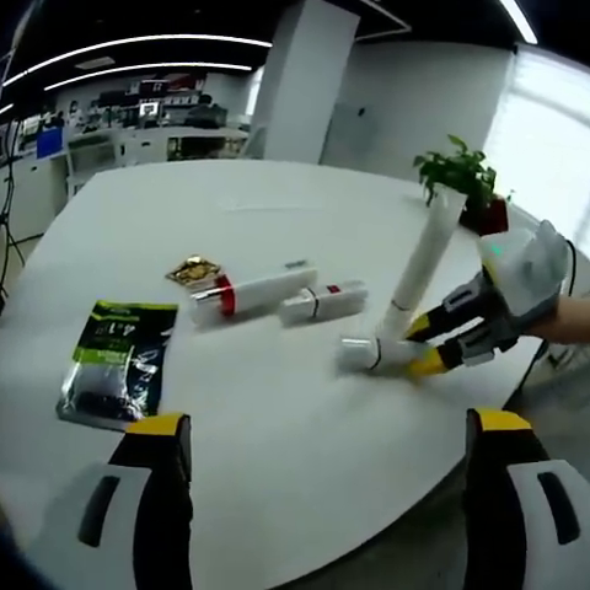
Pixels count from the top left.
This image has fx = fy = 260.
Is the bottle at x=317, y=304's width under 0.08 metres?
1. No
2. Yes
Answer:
2
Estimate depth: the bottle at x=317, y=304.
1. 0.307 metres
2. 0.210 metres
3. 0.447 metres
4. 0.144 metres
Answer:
1
